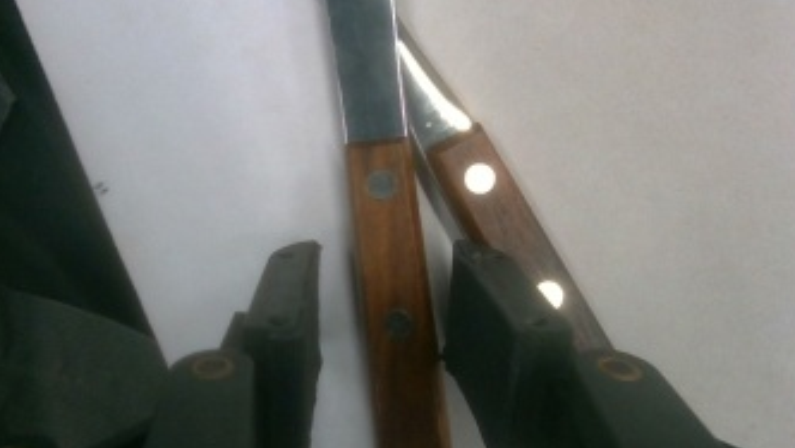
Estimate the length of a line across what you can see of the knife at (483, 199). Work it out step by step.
True span ≈ 1.4 cm
Endpoints: (455, 218), (513, 180)
Apparent span = √((513 − 455)² + (218 − 180)²) = 69 px
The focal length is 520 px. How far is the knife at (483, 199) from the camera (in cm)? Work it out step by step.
Depth = focal length × true span ÷ apparent span = 520 × 1.4 ÷ 69 = 10.6 cm
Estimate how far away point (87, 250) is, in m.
0.18
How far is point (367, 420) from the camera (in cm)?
11.3
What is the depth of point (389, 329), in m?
0.10
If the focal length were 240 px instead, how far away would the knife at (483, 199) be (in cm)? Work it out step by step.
Depth = focal length × true span ÷ apparent span = 240 × 1.4 ÷ 69 = 4.9 cm
